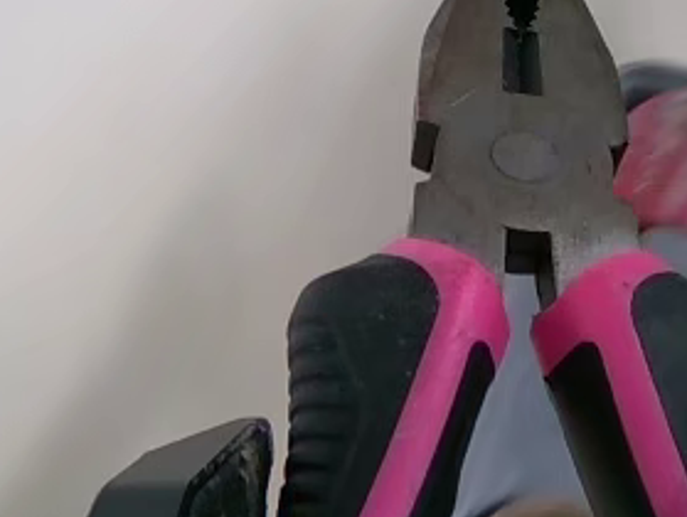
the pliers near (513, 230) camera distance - 11.3 centimetres
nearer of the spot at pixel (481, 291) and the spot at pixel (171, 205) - the spot at pixel (481, 291)
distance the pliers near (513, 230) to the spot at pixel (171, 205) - 19.6 centimetres
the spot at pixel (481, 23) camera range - 14.1 centimetres
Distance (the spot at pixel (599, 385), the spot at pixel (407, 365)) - 2.0 centimetres
